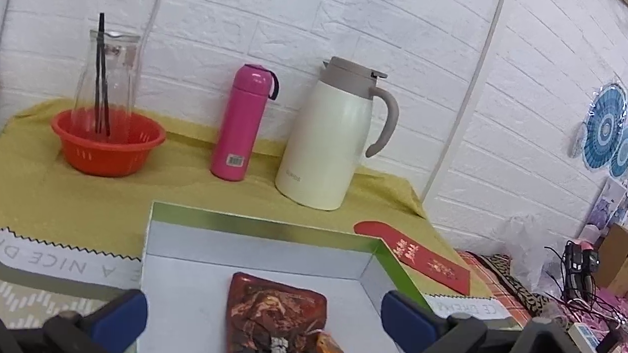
Input: Is the pink bottle small enough across to fit a 1.3 inches opening?
[1] Yes
[2] No
Output: [2]
Input: How far does the pink bottle extend at its longest?
[1] 7.9 inches
[2] 12.2 inches
Output: [1]
Input: So how far away from us is the pink bottle in this picture?
[1] 10.6 inches
[2] 48.8 inches
[3] 22.8 inches
[4] 104.6 inches
Output: [3]
Input: Could you tell me how far apart the red bowl at (93,158) and the pink bottle at (254,86) really are?
[1] 10.8 inches
[2] 6.1 inches
Output: [1]
